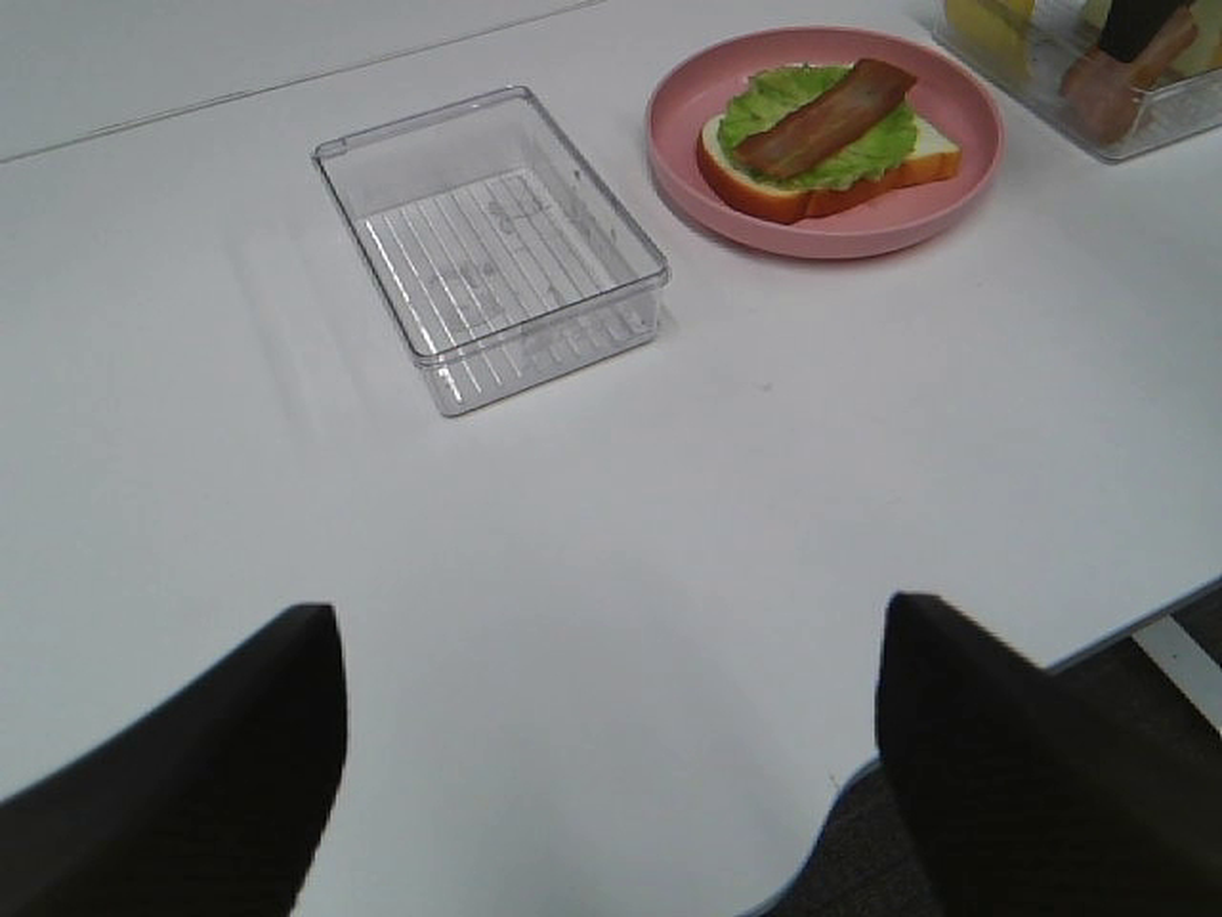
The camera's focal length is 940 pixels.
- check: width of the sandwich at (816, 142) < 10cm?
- No
